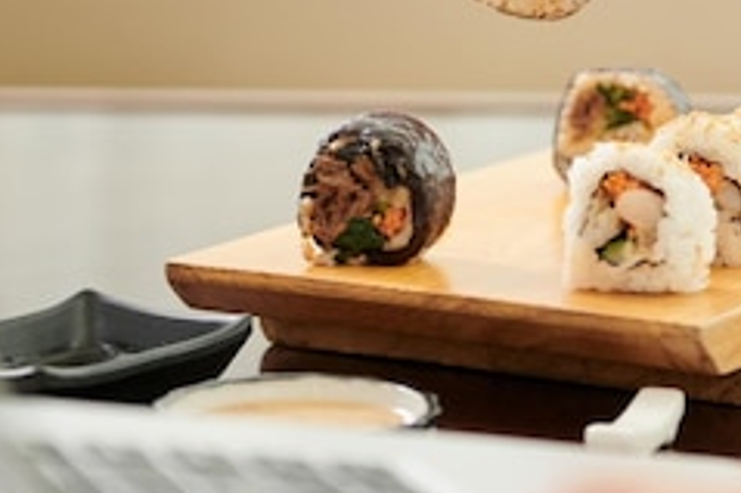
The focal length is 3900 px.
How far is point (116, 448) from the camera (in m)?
0.896
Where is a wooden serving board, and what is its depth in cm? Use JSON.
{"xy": [640, 333], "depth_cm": 112.8}
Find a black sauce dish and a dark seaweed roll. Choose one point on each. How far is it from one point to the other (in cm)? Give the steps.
Black sauce dish: at (97, 348), depth ≈ 115.5 cm
Dark seaweed roll: at (376, 193), depth ≈ 120.3 cm
Offset across the image ≈ 9.2 cm
Depth offset = 120.3 − 115.5 = 4.8 cm
Distance = √(offset across the image² + depth offset²) = √(9.2² + 4.8²) = 10.4 cm
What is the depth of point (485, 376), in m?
1.169
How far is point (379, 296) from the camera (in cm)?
117.7
